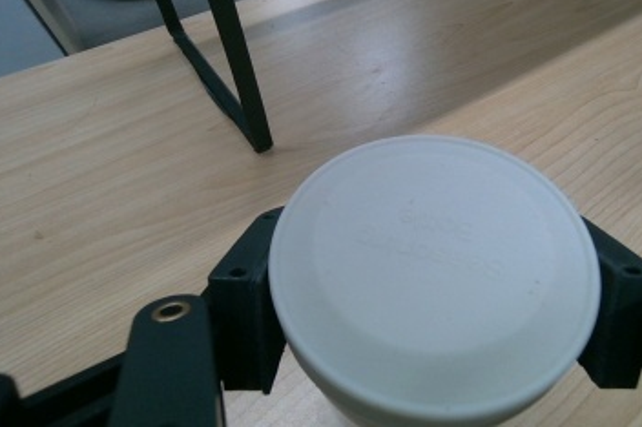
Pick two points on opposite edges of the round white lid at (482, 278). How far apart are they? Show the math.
Real size: about 6.4 cm
Edges: (270, 278), (599, 278)
Size in the image = 599 - 270 = 329 px
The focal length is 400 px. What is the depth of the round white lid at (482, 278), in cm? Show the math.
Depth = focal length * real size / size in the image = 400 * 6.4 / 329 = 7.8 cm
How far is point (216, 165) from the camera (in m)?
0.38
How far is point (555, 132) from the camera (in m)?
0.40
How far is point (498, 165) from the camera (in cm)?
9.5
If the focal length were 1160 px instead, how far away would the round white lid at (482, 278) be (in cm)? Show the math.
Depth = focal length * real size / size in the image = 1160 * 6.4 / 329 = 22.6 cm
